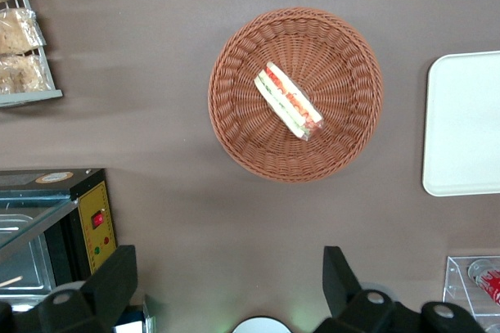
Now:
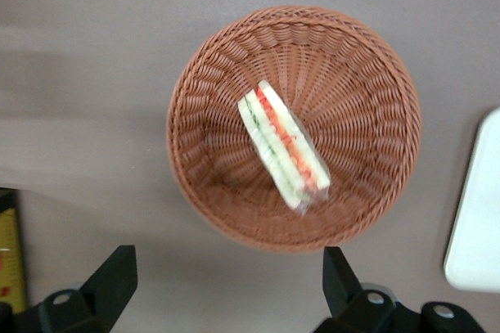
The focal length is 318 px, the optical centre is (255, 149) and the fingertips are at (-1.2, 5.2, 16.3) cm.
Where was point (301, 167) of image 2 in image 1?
[301, 111]
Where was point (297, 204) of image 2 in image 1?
[302, 134]
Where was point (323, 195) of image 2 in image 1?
[318, 125]
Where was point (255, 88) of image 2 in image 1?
[264, 68]
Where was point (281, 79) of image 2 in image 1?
[281, 60]
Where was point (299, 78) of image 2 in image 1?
[293, 57]
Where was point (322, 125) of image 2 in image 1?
[314, 88]
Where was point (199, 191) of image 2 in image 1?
[235, 146]
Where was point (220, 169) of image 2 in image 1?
[247, 130]
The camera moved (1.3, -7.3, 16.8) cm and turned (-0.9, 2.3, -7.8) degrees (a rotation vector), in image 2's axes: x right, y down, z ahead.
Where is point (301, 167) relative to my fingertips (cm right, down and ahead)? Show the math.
In image 1: (301, 111)
Lens distortion: small
Without the rotation = (301, 111) rotated by (0.9, -2.3, 7.8) degrees = (293, 112)
Disparity in y = 112 - 167 = -55 px
Pixels from centre = 112 - 149 = -37 px
Depth = (focal length * move down - pixels from centre * move ahead) / disparity = (318 * (-7.3) - (-37) * 16.8) / (-55) = (-2321.4 - (-621.6)) / (-55) = -1699.8 / (-55) = 30.9 cm
Right of the camera = (x - centre x) * depth / focal length = (301 - 255) * 30.9 / 318 = 4.5 cm
Down from the camera = (y - centre y) * depth / focal length = (167 - 149) * 30.9 / 318 = 1.7 cm
From the fingertips = (right, down, depth) - fingertips = (4.5, 1.7, 30.9) - (-1.2, 5.2, 16.3) = (5.7, -3.5, 14.6) cm
If I closed now, would that point be between the fingertips? no
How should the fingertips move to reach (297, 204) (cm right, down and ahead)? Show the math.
In image 1: (302, 134)
Lens distortion: small
Without the rotation = (302, 134) rotated by (0.9, -2.3, 7.8) degrees = (291, 135)
Disparity in y = 135 - 204 = -69 px
Pixels from centre = 135 - 149 = -14 px
Depth = (focal length * move down - pixels from centre * move ahead) / disparity = (318 * (-7.3) - (-14) * 16.8) / (-69) = (-2321.4 - (-235.2)) / (-69) = -2086.2 / (-69) = 30.2 cm
Right of the camera = (x - centre x) * depth / focal length = (297 - 255) * 30.2 / 318 = 4.0 cm
Down from the camera = (y - centre y) * depth / focal length = (204 - 149) * 30.2 / 318 = 5.2 cm
From the fingertips = (right, down, depth) - fingertips = (4.0, 5.2, 30.2) - (-1.2, 5.2, 16.3) = (5.2, 0.0, 13.9) cm
If I closed now, would that point be between the fingertips? no
